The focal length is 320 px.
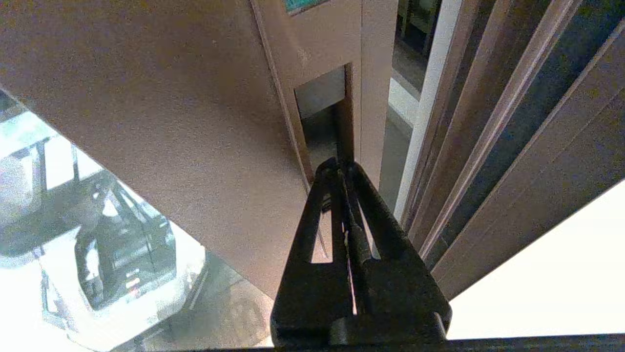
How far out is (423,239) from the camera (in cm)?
43.0

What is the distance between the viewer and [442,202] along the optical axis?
0.35m

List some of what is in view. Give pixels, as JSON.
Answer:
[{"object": "brown stile", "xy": [196, 122]}]

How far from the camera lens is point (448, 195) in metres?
0.33

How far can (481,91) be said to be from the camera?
0.741ft
